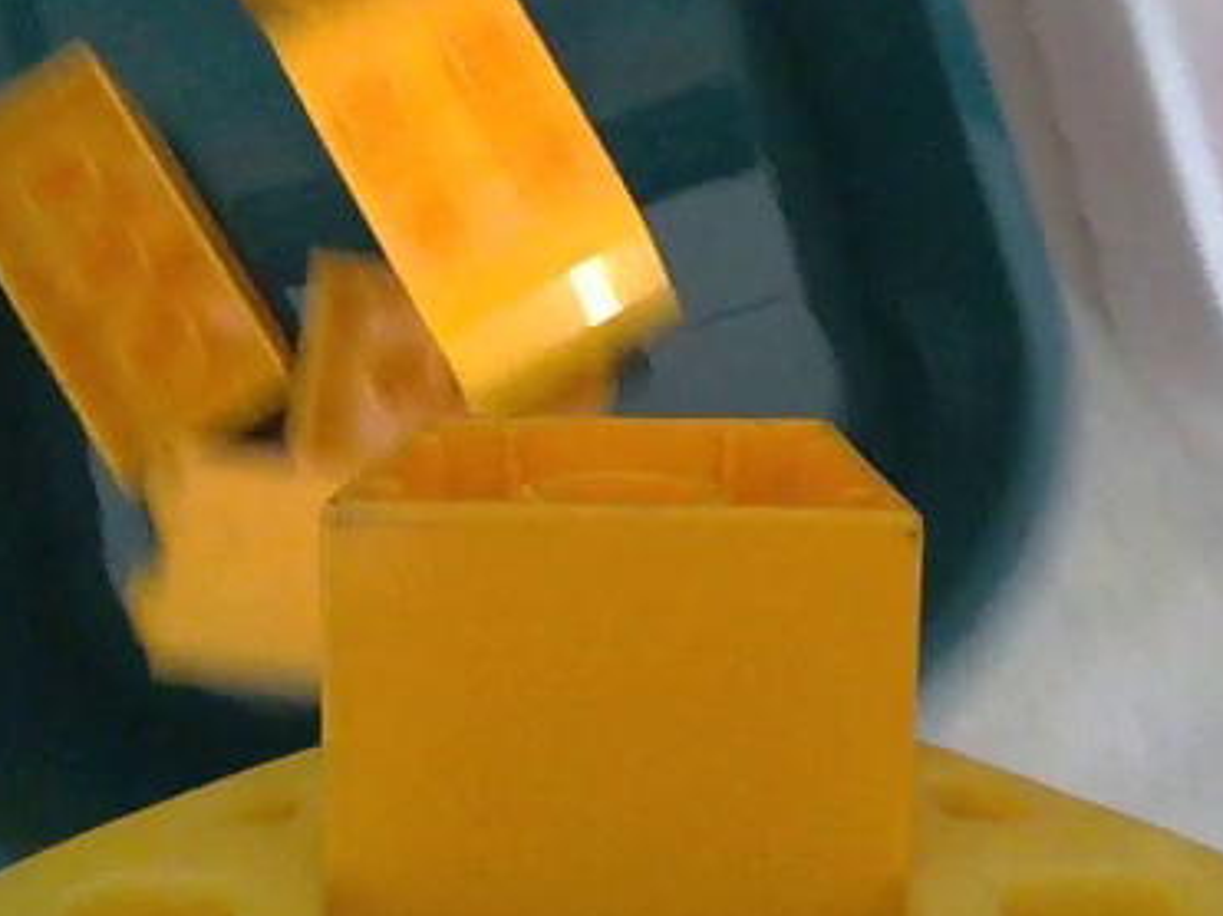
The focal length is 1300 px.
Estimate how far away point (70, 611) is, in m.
0.211
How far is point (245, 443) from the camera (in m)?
0.206
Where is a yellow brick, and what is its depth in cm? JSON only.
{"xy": [618, 640], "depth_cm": 6.4}
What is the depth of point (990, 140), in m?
0.164
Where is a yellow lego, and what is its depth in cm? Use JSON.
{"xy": [143, 311], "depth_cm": 20.4}
